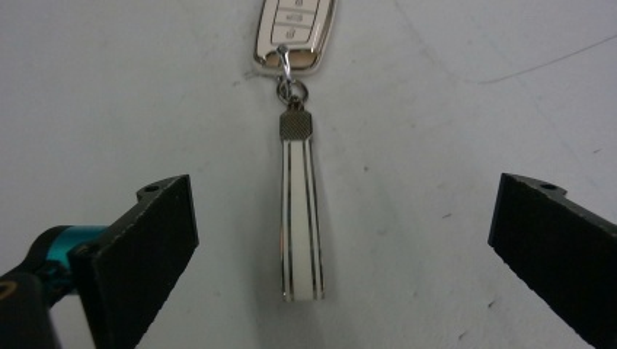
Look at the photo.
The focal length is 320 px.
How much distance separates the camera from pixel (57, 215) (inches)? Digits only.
6.1

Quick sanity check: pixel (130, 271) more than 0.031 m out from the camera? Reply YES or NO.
YES

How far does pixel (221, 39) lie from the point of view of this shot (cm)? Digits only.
18.7

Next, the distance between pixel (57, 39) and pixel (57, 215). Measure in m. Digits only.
0.111

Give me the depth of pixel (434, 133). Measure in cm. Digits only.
16.6

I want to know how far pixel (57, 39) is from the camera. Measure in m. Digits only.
0.189

